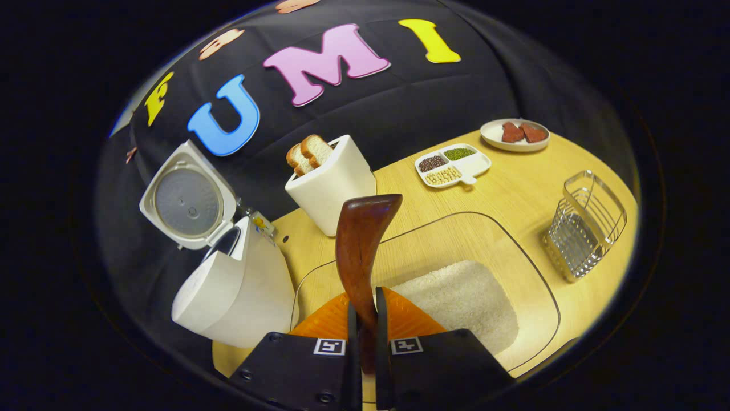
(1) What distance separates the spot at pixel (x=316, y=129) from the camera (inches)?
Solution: 22.2 in
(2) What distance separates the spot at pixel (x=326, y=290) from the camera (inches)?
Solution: 11.7 in
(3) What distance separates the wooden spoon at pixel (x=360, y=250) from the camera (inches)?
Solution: 3.6 in
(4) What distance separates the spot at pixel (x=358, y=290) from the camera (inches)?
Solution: 4.0 in
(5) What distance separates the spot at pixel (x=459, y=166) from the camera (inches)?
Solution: 14.2 in
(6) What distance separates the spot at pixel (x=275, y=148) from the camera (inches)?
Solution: 23.1 in
